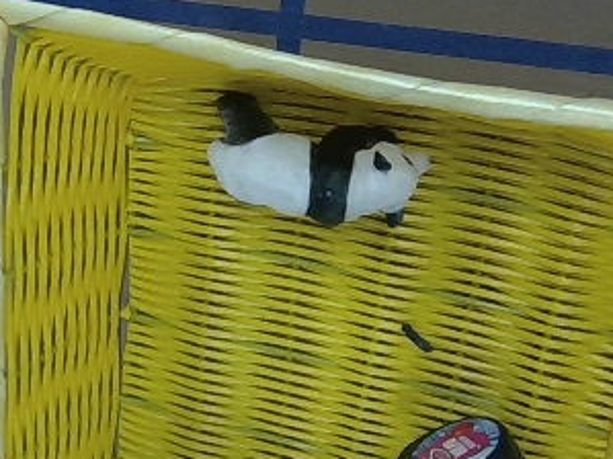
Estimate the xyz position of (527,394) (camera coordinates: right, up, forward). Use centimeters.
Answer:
(9.2, -6.9, 41.1)

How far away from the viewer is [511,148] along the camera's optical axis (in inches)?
14.76

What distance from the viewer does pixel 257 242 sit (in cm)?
41.1

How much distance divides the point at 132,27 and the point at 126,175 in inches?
3.90

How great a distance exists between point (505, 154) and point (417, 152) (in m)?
0.037

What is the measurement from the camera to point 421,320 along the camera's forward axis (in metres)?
0.409

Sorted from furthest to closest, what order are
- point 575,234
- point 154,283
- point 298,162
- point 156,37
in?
point 154,283, point 575,234, point 298,162, point 156,37

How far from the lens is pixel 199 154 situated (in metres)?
0.401

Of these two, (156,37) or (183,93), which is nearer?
(156,37)

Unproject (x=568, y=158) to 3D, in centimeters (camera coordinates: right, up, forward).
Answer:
(10.0, 2.7, 37.2)

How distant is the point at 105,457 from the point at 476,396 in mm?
178

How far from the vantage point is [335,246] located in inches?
15.93

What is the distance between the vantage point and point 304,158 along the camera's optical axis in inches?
13.88

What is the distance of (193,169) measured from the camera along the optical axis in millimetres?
404

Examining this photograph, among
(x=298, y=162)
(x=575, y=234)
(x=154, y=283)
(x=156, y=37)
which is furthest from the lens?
(x=154, y=283)

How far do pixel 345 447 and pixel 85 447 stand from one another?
121 mm

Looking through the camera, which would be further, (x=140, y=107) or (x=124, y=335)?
(x=124, y=335)

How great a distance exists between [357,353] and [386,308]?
0.026 metres

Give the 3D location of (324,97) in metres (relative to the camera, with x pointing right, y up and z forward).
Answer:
(0.007, 0.054, 0.383)

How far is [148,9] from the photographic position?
1.273 ft

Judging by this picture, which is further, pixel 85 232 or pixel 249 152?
pixel 85 232

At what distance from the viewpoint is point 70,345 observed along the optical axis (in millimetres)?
413

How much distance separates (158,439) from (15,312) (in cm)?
11.2
